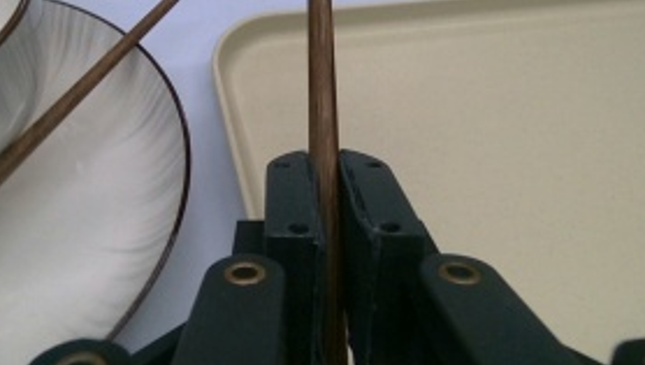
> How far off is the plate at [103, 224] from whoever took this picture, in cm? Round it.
17 cm
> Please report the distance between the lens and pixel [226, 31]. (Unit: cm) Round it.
22 cm
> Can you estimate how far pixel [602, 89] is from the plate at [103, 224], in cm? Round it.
24 cm
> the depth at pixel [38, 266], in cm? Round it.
16 cm
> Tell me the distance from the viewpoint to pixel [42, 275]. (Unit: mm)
155 mm
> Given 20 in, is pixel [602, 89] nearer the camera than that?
Yes
